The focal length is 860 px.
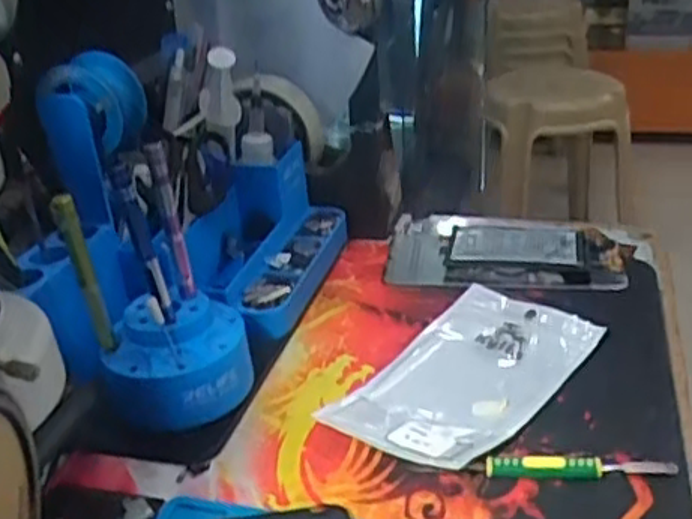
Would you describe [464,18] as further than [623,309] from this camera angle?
Yes

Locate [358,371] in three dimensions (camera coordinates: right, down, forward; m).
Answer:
(0.007, 0.063, 0.482)

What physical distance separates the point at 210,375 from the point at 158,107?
22.3cm

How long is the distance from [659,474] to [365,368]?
16.5cm

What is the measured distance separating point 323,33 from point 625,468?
0.388 metres

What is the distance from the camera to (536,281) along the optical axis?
21.95 inches

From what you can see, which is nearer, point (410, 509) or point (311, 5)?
point (410, 509)

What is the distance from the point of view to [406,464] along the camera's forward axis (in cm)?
40.3

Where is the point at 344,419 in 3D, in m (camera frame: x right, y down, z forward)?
(-0.001, 0.081, 0.435)

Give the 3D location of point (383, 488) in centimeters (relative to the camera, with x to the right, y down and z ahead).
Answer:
(1.7, 10.6, 39.8)

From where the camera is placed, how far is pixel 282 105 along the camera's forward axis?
0.606 metres

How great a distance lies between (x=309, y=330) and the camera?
51.9 cm

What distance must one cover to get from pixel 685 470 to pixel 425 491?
12.1cm

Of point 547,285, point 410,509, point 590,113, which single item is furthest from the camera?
point 590,113

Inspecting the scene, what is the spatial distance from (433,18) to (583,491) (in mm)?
1486

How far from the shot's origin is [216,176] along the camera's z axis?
551mm

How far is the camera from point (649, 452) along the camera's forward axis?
41.0 cm

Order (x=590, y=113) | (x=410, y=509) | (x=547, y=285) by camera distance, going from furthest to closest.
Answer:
1. (x=590, y=113)
2. (x=547, y=285)
3. (x=410, y=509)

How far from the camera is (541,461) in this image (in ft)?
1.304

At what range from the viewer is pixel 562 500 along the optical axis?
0.388 meters

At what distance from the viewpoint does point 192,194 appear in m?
0.535

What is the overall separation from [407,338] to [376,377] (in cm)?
4.7

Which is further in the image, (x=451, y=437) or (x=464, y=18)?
(x=464, y=18)
